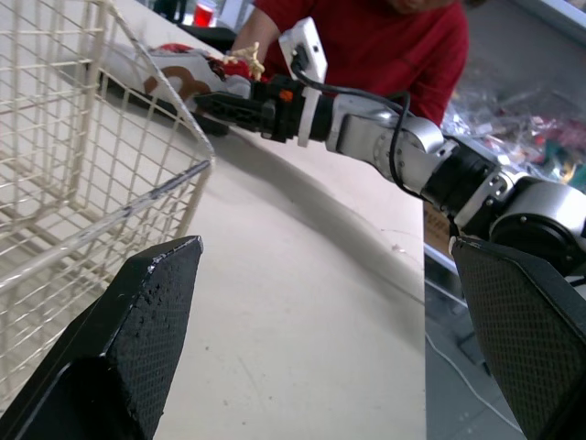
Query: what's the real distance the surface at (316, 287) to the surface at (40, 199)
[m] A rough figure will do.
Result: They're about 0.20 m apart.
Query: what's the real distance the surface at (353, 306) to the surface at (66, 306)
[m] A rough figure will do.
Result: They're about 0.20 m apart.
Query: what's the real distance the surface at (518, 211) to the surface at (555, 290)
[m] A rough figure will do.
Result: They're about 0.26 m apart.
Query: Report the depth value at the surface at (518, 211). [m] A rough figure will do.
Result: 0.29 m from the camera.
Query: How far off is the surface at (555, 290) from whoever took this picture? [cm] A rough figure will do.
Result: Somewhere near 7 cm.
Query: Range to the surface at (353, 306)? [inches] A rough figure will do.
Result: Roughly 12 in.
